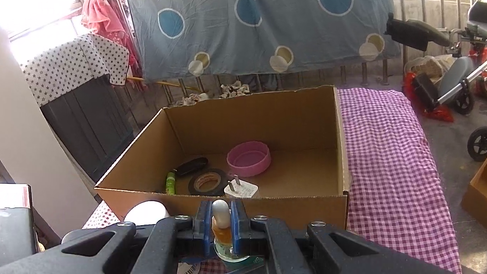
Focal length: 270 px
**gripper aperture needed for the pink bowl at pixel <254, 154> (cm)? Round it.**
~7cm

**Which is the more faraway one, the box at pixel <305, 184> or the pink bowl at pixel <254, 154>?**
the pink bowl

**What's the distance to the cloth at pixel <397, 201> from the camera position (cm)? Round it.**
~28cm

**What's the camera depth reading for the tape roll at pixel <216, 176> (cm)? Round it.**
~41cm

